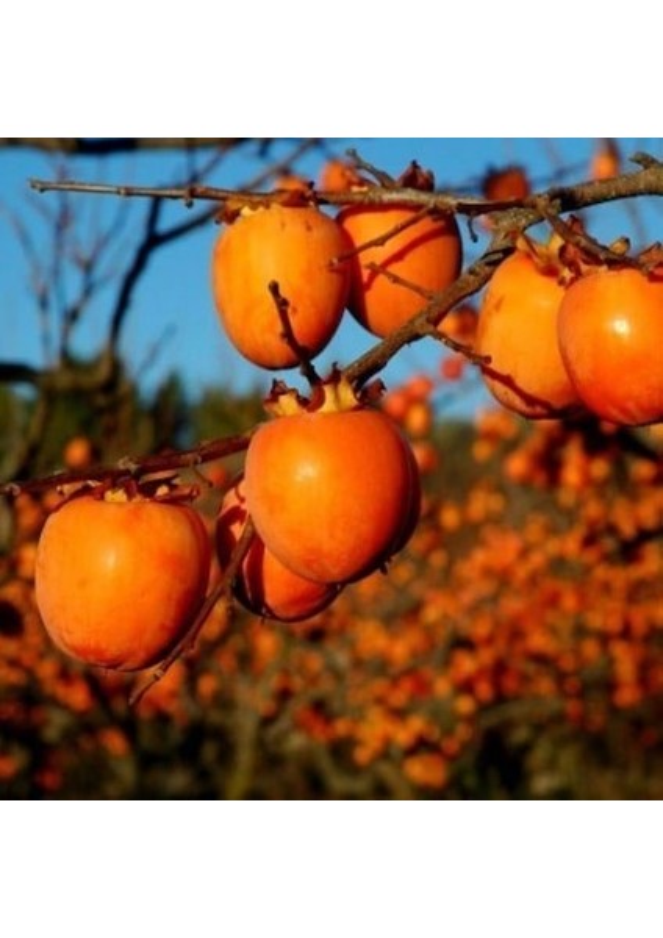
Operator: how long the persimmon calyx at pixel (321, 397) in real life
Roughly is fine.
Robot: Roughly 0.05 m at its longest.
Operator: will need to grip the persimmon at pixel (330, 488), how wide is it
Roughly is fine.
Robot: roughly 0.06 m
